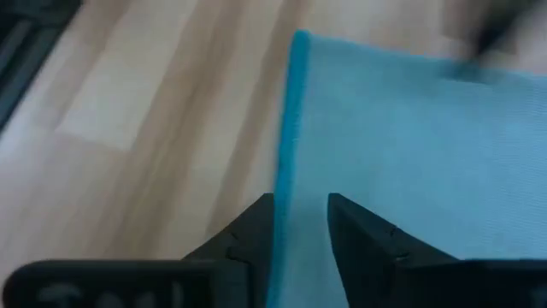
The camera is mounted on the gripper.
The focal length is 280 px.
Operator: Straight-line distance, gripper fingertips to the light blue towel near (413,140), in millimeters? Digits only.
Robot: 66
